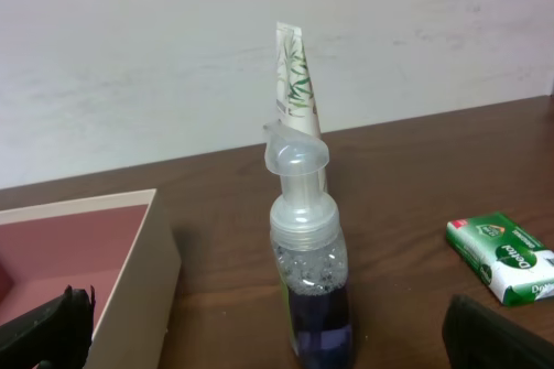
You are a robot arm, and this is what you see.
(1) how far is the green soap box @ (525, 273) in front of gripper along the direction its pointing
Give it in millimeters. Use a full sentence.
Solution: The remaining forward travel before the fingers are even with the green soap box @ (525, 273) is 151 millimeters.
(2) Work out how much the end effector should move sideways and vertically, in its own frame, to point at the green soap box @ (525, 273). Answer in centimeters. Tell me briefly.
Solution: It's 19.8 centimeters right and 10.0 centimeters down.
